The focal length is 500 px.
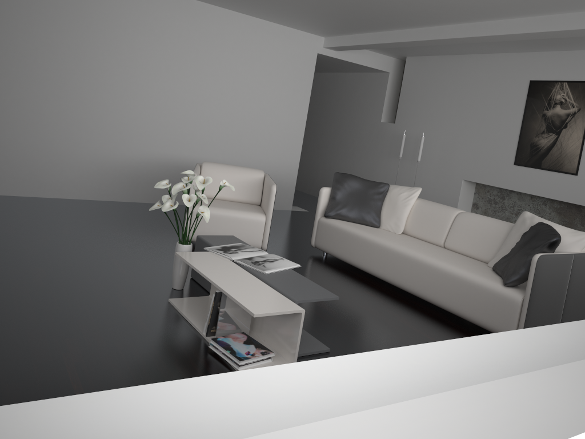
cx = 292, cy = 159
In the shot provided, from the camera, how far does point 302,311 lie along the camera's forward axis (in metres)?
2.49

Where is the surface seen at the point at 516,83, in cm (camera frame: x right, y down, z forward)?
(268, -91, 601)

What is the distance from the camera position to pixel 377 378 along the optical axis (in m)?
0.71

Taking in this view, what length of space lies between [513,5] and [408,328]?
280 cm

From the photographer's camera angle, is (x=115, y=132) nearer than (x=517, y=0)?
No

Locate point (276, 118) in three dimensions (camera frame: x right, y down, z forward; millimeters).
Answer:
(-222, -553, 6869)

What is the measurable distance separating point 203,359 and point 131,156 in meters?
3.85

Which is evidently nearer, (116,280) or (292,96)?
(116,280)

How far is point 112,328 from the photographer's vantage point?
2.64 m

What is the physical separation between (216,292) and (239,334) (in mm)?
276

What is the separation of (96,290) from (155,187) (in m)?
0.73

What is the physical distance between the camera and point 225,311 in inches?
106

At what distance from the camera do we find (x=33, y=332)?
2.47 metres

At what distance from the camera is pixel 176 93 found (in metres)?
6.07

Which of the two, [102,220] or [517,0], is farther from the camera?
[102,220]

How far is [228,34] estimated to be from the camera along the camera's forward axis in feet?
20.7

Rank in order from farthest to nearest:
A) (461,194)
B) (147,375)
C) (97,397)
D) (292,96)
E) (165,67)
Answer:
(292,96) > (461,194) > (165,67) > (147,375) > (97,397)

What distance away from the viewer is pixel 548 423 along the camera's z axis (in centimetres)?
55

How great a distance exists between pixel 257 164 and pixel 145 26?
226cm

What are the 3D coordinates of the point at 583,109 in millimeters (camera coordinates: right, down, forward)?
(3075, -525, 5325)

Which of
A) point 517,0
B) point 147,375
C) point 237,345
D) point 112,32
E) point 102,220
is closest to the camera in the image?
point 147,375

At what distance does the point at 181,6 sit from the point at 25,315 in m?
4.24

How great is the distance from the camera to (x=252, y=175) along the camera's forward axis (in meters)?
5.06
